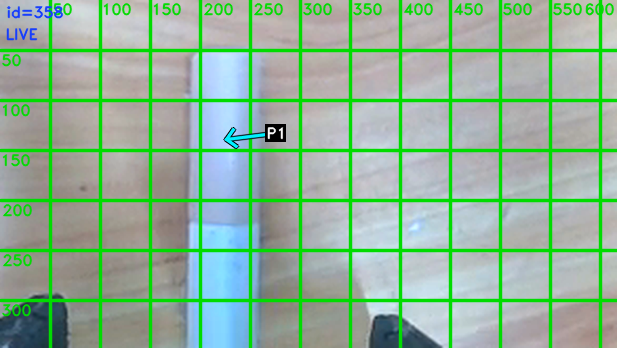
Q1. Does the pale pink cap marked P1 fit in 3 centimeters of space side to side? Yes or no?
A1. Yes

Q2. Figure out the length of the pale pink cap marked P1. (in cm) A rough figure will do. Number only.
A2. 3

